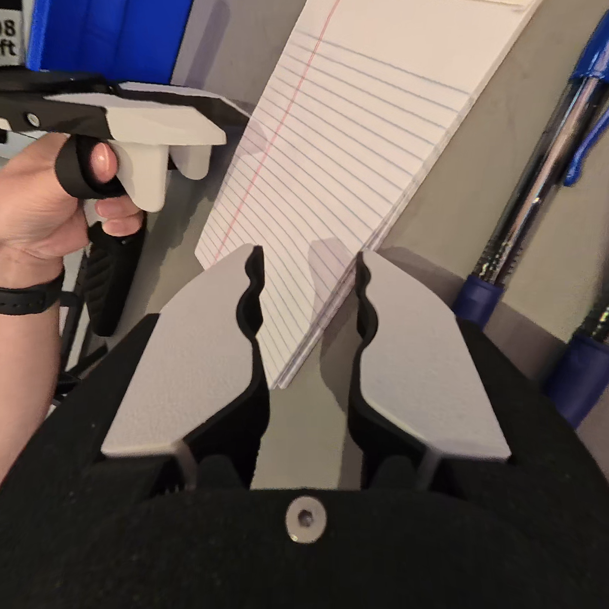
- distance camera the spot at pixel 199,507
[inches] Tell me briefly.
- Along the camera's viewing axis, the spot at pixel 199,507 is 2.0 in out.
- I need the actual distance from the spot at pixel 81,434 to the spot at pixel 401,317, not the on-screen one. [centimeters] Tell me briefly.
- Between the spot at pixel 81,434 and the spot at pixel 401,317, the distance is 7.4 cm.
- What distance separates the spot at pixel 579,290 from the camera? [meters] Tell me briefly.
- In this image, the depth of the spot at pixel 579,290 is roughly 0.097 m.
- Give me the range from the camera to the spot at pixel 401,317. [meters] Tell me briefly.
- The range from the camera to the spot at pixel 401,317 is 0.092 m.
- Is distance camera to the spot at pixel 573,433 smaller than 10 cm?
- Yep
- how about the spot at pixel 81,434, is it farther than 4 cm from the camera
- Yep
